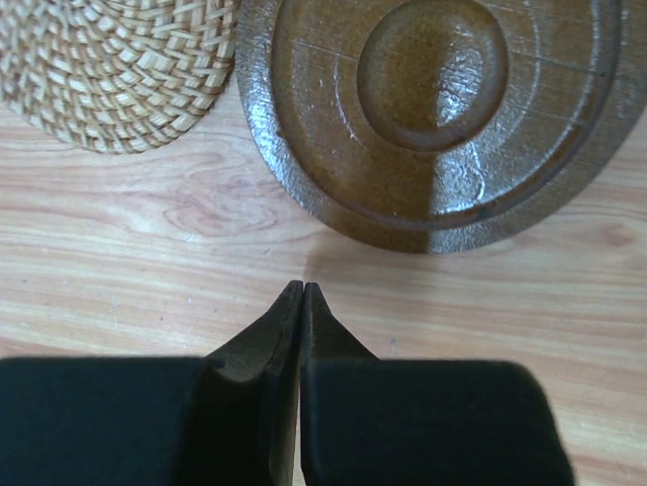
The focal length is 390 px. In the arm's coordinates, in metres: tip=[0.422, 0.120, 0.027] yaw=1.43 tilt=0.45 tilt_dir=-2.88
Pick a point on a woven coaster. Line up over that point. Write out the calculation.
Woven coaster: at (113, 76)
Where the gripper would land: (308, 279)
Offset right in the image ≈ -0.063 m
Offset up in the image ≈ 0.075 m
Image right, in the arm's axes = (cos(yaw), sin(yaw)) = (cos(1.43), sin(1.43)) = (0.140, 0.990)
Image up, in the arm's axes = (-sin(yaw), cos(yaw)) = (-0.990, 0.140)
Move = offset right × image right + offset up × image up = -0.063 × (0.140, 0.990) + 0.075 × (-0.990, 0.140) = (-0.083, -0.052) m
New position = tip + move = (0.422, 0.120) + (-0.083, -0.052) = (0.339, 0.068) m
Length of the move = √((-0.083)² + (-0.052)²) = 0.098 m
Lined up already (within 0.02 m)? 0.098 ≥ 0.02, so no
